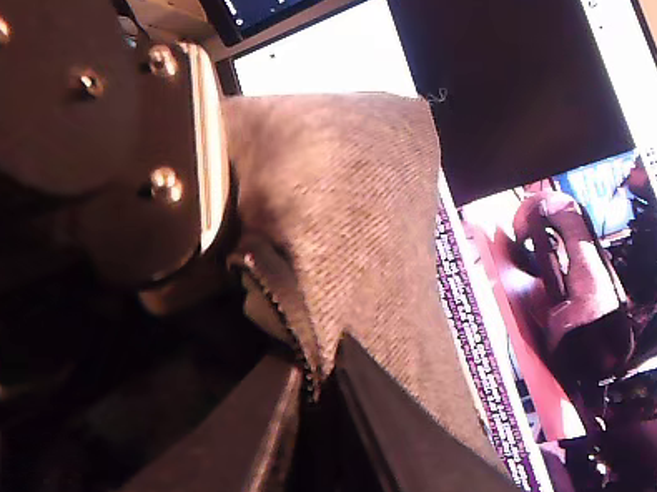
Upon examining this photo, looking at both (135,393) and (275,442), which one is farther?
(135,393)

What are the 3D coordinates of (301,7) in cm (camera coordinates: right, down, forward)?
(-2.2, -19.5, 60.4)

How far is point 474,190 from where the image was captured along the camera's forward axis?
0.574m

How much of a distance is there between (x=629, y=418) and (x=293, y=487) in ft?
1.610

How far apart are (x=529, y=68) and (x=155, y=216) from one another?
0.484 m

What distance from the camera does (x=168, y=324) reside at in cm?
14.7

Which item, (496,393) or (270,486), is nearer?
(270,486)

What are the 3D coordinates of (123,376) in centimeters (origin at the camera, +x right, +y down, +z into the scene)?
(-4.0, 2.6, 15.0)

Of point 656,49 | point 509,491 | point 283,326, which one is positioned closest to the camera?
point 509,491

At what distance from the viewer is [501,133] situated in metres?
0.569

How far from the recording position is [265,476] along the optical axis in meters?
0.090

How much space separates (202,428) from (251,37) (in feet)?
1.876

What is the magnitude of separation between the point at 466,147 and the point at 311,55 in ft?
0.485

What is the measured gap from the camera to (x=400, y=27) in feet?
1.935

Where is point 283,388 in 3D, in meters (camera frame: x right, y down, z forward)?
(-0.006, 0.020, 0.108)

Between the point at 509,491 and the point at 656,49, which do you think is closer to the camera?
the point at 509,491

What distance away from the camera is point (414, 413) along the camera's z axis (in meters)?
0.102

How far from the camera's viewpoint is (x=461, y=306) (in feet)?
1.891

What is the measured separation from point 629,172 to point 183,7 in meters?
0.416

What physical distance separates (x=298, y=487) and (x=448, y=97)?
0.499 meters

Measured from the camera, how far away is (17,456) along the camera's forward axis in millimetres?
144

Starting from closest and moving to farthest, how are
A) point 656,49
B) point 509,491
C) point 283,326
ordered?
1. point 509,491
2. point 283,326
3. point 656,49

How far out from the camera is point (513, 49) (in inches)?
22.37
